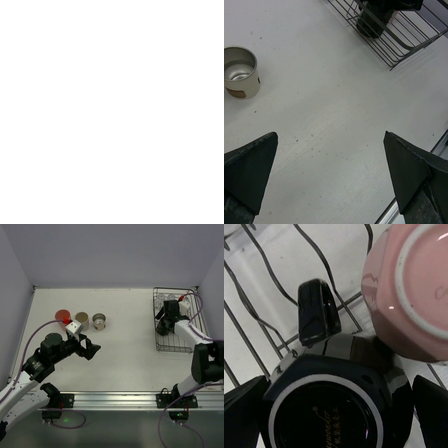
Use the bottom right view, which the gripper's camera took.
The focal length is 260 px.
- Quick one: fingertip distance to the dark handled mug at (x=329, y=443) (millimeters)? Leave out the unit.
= 50
